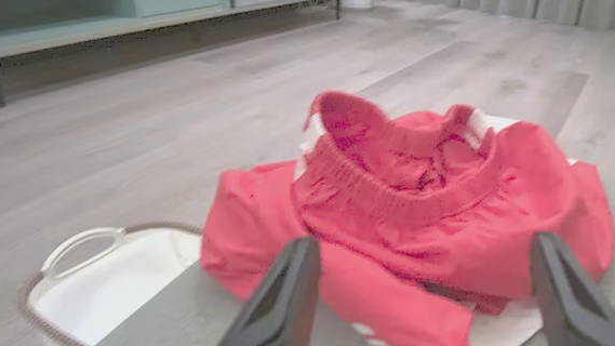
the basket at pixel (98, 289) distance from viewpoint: 77.1 cm
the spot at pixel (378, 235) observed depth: 28.6 cm
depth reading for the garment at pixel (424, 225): 28.6 cm
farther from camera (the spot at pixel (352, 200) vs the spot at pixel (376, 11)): The spot at pixel (376, 11)
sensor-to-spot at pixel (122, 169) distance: 139.0 cm
